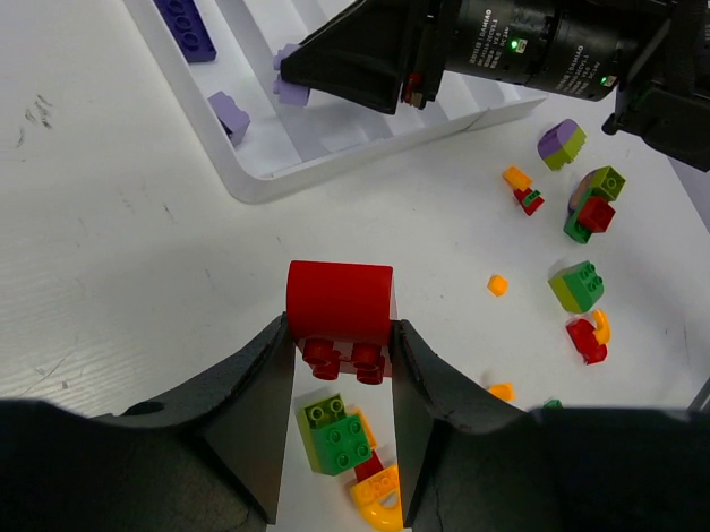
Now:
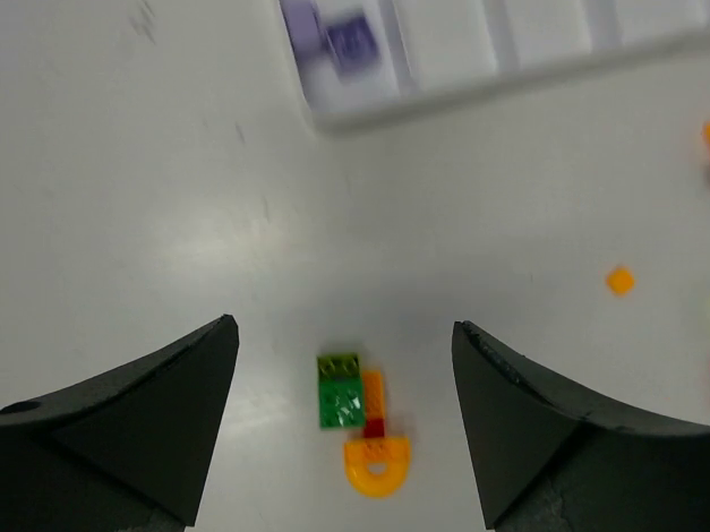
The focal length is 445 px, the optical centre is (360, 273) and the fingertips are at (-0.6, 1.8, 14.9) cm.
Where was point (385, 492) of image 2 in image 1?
[401, 524]
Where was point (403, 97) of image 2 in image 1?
[311, 164]
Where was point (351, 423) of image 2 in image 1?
[349, 465]
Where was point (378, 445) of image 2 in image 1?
[382, 476]
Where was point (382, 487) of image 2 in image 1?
[399, 518]
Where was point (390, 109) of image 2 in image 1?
[301, 175]
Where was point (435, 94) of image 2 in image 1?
[336, 159]
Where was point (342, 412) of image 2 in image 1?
[339, 457]
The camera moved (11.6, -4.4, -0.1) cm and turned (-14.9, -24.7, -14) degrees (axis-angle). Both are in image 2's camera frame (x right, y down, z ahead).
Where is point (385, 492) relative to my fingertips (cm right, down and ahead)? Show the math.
In image 1: (401, 524)
Lens distortion: small
Without the rotation = (401, 524) rotated by (14.9, 24.7, 14) degrees = (546, 432)
Disparity in x = 546 − 385 = 161 px
Pixels from centre = 546 − 360 = 186 px
Depth = (focal length × move right − pixels from centre × move ahead) / disparity = (445 × 11.6 − 186 × (-0.1)) / 161 = (5162 − (-18.6)) / 161 = 5180.6 / 161 = 32.2 cm
Right of the camera ≈ 1.8 cm
Down from the camera ≈ 16.1 cm
From the fingertips = (right, down, depth) − fingertips = (1.8, 16.1, 32.2) − (-0.6, 1.8, 14.9) = (2.4, 14.3, 17.3) cm
Between the fingers? no
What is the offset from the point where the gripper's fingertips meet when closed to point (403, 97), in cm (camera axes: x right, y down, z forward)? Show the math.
In image 1: (311, 164)
Lens distortion: small
Without the rotation = (311, 164) rotated by (14.9, 24.7, 14) degrees = (563, 33)
Disparity in x = 563 − 403 = 160 px
Pixels from centre = 563 − 360 = 203 px
Depth = (focal length × move right − pixels from centre × move ahead) / disparity = (445 × 11.6 − 203 × (-0.1)) / 160 = (5162 − (-20.3)) / 160 = 5182.3 / 160 = 32.4 cm
Right of the camera = (x − centre x) × depth / focal length = (403 − 360) × 32.4 / 445 = 3.1 cm
Down from the camera = (y − centre y) × depth / focal length = (97 − 273) × 32.4 / 445 = -12.8 cm
From the fingertips = (right, down, depth) − fingertips = (3.1, -12.8, 32.4) − (-0.6, 1.8, 14.9) = (3.7, -14.6, 17.5) cm
Between the fingers? no
